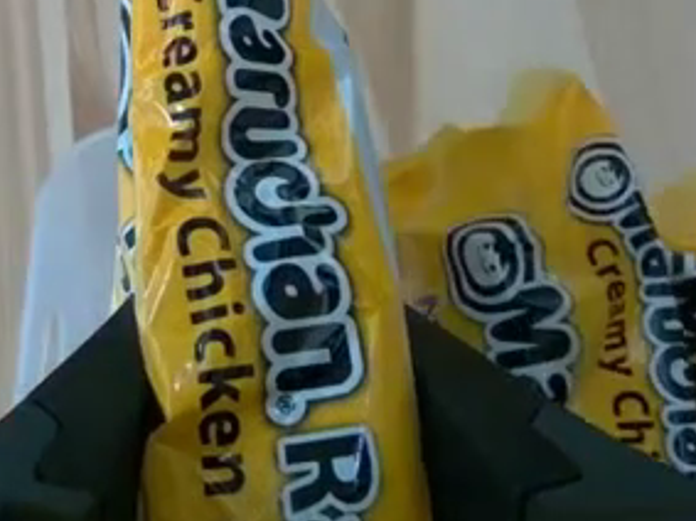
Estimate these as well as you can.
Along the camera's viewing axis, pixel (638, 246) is 0.141 meters out.
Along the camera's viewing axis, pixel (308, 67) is 0.089 meters out.
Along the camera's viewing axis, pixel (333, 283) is 0.081 meters out.
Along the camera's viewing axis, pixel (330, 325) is 0.080 meters out.
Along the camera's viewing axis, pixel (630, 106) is 0.287 meters out.
